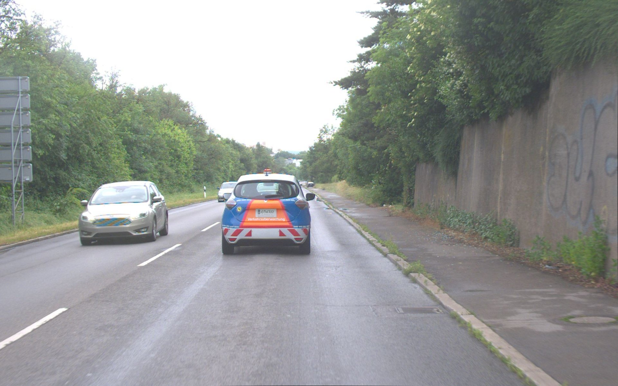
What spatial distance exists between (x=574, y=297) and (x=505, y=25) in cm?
706

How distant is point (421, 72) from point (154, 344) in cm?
1930

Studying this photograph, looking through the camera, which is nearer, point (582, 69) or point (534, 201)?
point (582, 69)

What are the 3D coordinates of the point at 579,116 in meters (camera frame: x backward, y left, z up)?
(-16.16, -4.00, 1.06)

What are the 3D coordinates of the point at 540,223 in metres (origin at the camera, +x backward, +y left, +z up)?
(-18.49, -3.92, -0.58)

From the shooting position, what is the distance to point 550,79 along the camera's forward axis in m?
17.6

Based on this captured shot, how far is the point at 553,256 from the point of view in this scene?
16.5 meters

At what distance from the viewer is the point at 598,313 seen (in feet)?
37.5

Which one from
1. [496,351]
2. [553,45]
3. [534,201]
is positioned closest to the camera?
[496,351]

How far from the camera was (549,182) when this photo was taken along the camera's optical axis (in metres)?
18.0

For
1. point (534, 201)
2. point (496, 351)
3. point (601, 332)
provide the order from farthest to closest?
point (534, 201) → point (601, 332) → point (496, 351)

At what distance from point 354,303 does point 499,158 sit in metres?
10.7

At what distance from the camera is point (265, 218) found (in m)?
20.0

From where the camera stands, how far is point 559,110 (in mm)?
17688

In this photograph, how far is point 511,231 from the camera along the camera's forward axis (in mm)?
20380

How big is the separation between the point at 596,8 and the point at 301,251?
9.09 metres

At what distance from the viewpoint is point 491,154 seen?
78.6 ft

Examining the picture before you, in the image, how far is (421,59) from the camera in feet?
97.2

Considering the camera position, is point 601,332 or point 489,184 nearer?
point 601,332

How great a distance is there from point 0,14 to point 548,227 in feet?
129

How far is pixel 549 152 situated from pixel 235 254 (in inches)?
234

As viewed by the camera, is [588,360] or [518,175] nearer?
[588,360]

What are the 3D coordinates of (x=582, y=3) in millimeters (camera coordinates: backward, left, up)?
(-15074, -3766, 2522)
